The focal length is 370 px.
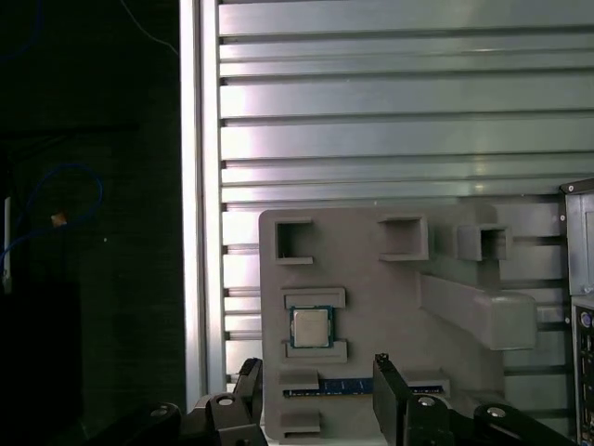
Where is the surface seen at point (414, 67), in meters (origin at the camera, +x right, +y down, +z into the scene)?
(0.111, -0.152, 0.346)

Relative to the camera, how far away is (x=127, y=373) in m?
1.190

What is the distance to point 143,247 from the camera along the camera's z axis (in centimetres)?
120.7

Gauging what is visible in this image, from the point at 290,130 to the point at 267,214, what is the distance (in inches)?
3.23

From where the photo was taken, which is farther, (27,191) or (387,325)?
(27,191)

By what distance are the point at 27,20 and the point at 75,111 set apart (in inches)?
13.86

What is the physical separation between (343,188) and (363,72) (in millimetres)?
112

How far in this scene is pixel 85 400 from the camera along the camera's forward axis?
1.183 meters

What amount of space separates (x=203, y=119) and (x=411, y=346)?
28.6 centimetres

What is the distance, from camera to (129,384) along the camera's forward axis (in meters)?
1.189

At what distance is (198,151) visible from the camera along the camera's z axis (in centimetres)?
34.7

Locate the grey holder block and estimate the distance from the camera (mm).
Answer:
(390, 308), 332 mm

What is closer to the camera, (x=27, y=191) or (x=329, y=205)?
(x=329, y=205)

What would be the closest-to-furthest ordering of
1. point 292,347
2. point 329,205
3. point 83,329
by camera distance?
1. point 292,347
2. point 329,205
3. point 83,329

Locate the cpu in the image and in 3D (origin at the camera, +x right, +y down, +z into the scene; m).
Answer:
(311, 327), at (0.012, 0.087, 0.319)

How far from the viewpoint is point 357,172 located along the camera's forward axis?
34.4 centimetres

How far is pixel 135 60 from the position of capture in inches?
48.06

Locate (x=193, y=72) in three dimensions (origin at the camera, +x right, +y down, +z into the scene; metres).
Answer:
(-0.098, -0.148, 0.346)

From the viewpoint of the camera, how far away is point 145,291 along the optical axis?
1.202 metres
